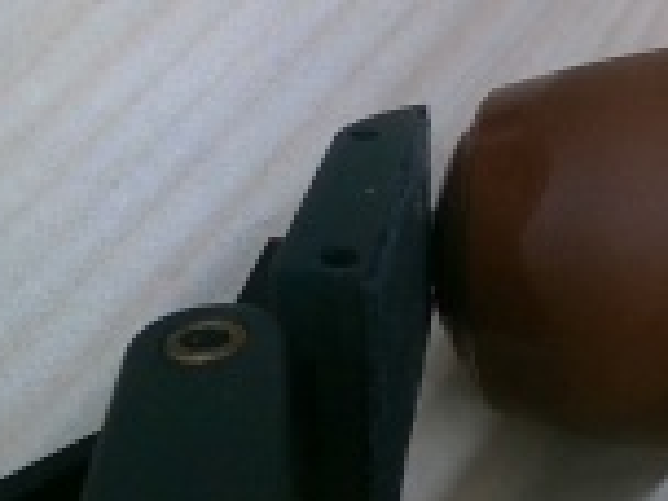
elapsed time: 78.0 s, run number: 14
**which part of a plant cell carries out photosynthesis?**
the chloroplast

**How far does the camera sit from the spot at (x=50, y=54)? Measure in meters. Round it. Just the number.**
0.15

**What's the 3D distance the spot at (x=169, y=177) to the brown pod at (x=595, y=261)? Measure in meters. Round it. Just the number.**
0.07

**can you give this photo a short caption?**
a dark gripper jaw next to a rounded brown object on a pale surface.

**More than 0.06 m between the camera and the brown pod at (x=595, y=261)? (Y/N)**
Y.

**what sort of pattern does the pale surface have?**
soft diagonal streaks, like wood grain

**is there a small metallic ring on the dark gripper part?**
yes, there's a little ring around a hole on it.

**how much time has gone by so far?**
78.0 s have gone by so far.

